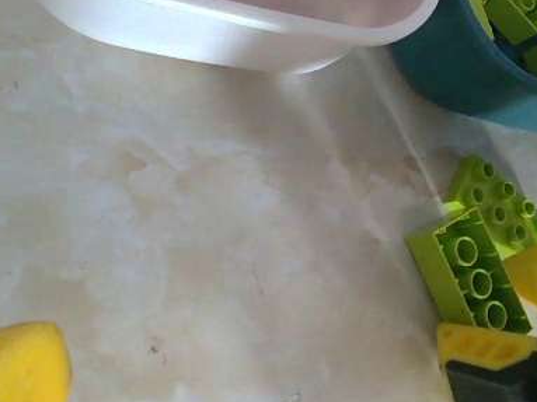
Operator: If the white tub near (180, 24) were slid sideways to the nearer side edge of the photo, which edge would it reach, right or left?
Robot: Left.
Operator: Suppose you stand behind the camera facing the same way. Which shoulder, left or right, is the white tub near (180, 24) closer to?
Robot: Left.
